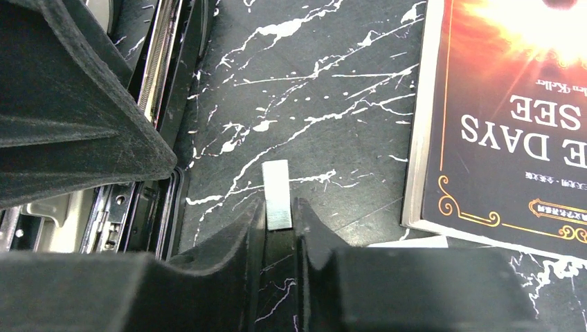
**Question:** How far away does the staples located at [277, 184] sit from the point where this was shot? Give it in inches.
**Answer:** 5.8 inches

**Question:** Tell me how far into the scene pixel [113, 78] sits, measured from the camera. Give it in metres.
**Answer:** 0.093 metres

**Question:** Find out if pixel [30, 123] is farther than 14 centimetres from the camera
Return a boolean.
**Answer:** False

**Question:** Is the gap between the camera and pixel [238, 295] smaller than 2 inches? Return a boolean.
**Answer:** False

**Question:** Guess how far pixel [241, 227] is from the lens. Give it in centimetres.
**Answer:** 10.3 centimetres

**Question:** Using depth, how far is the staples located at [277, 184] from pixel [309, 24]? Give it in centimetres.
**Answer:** 10.8 centimetres

